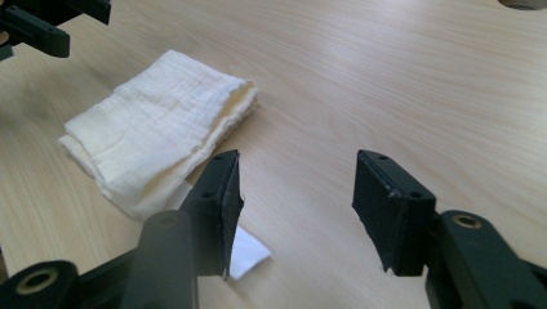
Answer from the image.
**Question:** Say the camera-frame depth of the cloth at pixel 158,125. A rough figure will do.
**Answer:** about 9 inches

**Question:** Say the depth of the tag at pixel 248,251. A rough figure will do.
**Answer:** about 7 inches

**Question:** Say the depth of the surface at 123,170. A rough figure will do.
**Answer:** about 8 inches

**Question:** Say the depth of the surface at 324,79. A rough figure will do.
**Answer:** about 11 inches

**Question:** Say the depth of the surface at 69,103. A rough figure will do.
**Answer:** about 12 inches

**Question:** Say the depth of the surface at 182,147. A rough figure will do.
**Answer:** about 9 inches

